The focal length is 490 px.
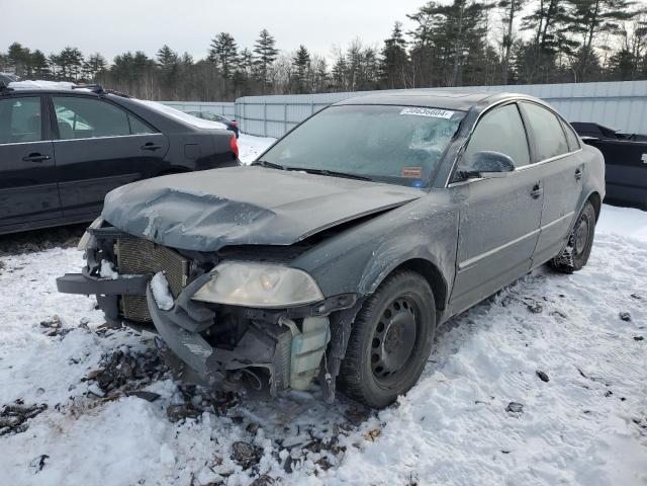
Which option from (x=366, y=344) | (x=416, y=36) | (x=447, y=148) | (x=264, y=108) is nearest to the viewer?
(x=366, y=344)

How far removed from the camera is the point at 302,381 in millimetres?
2217

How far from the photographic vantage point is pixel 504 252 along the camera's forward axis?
133 inches

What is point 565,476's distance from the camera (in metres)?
2.19

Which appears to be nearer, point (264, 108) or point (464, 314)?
point (464, 314)

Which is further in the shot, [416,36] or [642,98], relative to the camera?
[416,36]

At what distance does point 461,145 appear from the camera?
300 centimetres

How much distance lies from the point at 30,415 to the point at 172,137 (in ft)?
12.0

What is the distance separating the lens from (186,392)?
8.82 feet

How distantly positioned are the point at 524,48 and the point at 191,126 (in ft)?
128

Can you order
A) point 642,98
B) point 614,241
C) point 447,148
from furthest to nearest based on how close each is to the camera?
point 642,98 > point 614,241 > point 447,148

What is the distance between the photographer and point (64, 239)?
5.46 meters

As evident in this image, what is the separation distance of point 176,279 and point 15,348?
1.54 meters

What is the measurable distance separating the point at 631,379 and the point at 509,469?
131 centimetres

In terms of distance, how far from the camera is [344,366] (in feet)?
7.79

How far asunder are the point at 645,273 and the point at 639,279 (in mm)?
262

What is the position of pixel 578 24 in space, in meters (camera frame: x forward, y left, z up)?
(35.44, -18.28, 15.60)

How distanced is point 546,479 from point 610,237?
4632 mm

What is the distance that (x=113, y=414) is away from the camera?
2492 millimetres

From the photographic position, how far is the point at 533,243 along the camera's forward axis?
373 cm

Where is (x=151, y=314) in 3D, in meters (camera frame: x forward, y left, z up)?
(2.28, 0.79, -0.33)

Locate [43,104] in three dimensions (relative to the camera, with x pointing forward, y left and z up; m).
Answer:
(4.93, 2.78, 1.37)

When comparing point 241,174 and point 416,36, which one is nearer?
point 241,174
